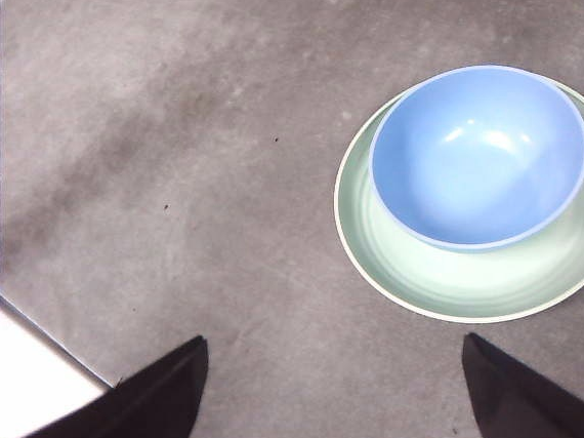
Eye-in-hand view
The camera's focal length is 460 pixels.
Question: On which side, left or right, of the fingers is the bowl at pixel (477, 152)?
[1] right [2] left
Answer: 1

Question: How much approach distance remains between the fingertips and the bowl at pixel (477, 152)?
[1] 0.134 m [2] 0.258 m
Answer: 2

